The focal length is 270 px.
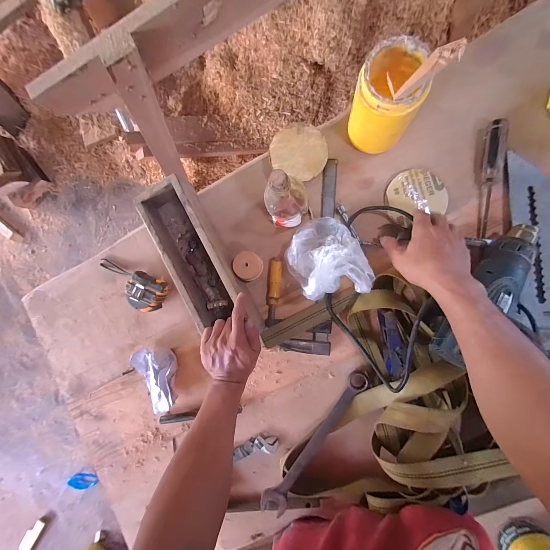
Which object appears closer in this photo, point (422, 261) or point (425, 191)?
point (422, 261)

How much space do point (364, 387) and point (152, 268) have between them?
47.7 cm

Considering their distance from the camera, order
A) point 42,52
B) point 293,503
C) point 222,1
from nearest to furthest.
point 293,503 → point 222,1 → point 42,52

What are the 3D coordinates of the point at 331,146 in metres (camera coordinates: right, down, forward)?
(0.104, -0.238, 0.491)

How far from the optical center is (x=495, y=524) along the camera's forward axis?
79.2cm

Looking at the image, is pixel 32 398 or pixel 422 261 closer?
pixel 422 261

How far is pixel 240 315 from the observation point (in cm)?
42.6

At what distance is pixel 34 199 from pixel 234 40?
1.344 m

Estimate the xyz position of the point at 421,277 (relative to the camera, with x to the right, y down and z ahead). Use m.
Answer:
(0.196, 0.003, 0.355)

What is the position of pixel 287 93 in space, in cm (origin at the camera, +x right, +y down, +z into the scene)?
(4.8, -68.5, 100.1)

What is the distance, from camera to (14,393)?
151.9 centimetres

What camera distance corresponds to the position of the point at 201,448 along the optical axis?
33.4 cm

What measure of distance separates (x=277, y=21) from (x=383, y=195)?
80.9cm

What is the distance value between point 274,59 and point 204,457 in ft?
3.840

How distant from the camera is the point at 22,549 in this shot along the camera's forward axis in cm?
148.0

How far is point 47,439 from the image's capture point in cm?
146.8

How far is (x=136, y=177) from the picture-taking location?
1385 mm

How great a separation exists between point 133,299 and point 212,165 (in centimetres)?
85.8

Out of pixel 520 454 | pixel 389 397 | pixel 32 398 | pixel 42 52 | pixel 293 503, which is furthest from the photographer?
pixel 32 398

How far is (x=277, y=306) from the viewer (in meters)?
0.507

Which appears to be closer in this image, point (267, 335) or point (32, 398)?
point (267, 335)

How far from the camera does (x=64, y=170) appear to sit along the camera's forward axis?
1.459 m

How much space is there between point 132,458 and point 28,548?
70.54 inches
